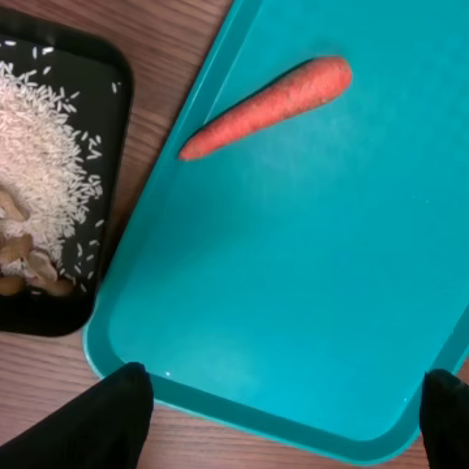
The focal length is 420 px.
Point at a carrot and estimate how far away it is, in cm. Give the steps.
Pixel: (317, 82)
Edge pixels: (179, 151), (348, 66)
Span in pixels = sqrt((348 - 179)^2 + (151 - 66)^2) = 189 px
Real span: about 12.6 cm
Depth = focal length * real span / span in pixels = 420 * 12.6 / 189 = 28.0 cm
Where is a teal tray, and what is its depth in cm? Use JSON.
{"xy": [326, 246], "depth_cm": 33.4}
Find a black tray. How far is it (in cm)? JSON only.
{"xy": [87, 63], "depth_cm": 26.7}
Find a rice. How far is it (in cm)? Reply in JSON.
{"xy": [4, 134], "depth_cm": 25.9}
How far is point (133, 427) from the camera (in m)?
0.086
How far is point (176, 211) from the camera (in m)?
0.303
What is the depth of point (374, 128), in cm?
31.8
